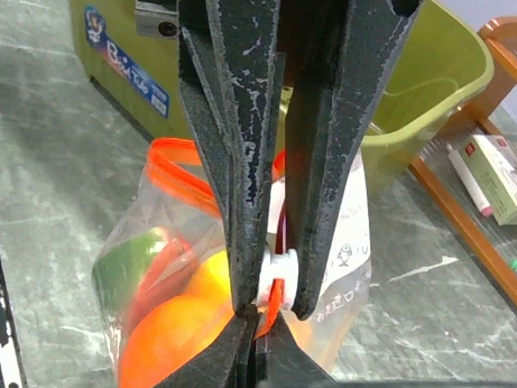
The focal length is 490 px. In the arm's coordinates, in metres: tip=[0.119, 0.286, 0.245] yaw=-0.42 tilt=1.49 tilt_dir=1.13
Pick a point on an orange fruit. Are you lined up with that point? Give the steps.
Orange fruit: pixel (181, 326)
Spot straight below the gripper: (259, 317)
Gap right in the image: about -0.020 m
Gap up in the image: about 0.015 m
Image right, in the arm's axes = (cos(yaw), sin(yaw)) = (cos(-0.42), sin(-0.42)) = (0.913, -0.408)
Image up, in the arm's axes = (-sin(yaw), cos(yaw)) = (0.408, 0.913)
Move = gap right * image right + gap up * image up = -0.020 * (0.913, -0.408) + 0.015 * (0.408, 0.913) = (-0.012, 0.022) m
Goal = tip + move = (0.119, 0.286) + (-0.012, 0.022) = (0.107, 0.308) m
Length of the move = sqrt((-0.012)^2 + 0.022^2) = 0.025 m
Lined up (within 0.02 m)? 0.025 >= 0.02, so no
